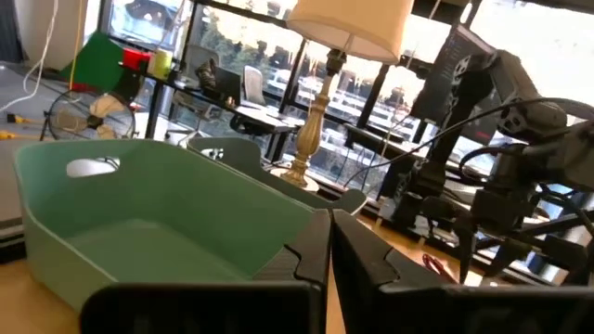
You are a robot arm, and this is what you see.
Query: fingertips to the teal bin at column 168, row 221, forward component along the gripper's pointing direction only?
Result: approximately 282 mm
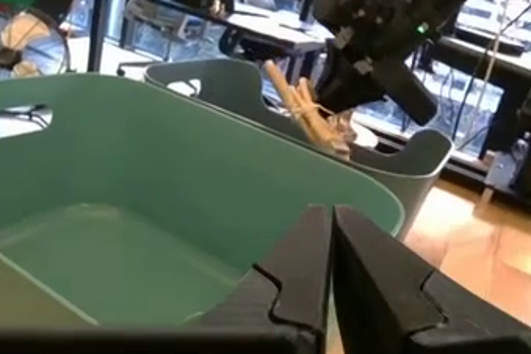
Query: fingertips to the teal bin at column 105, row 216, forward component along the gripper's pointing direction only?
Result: approximately 291 mm
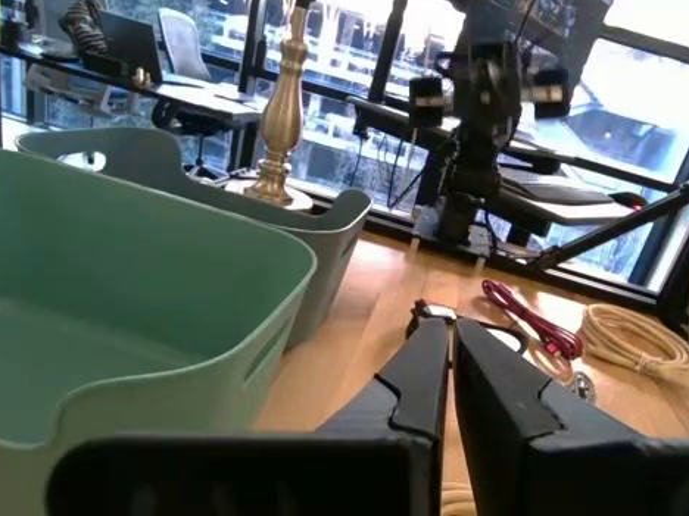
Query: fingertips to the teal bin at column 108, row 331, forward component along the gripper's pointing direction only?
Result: approximately 229 mm
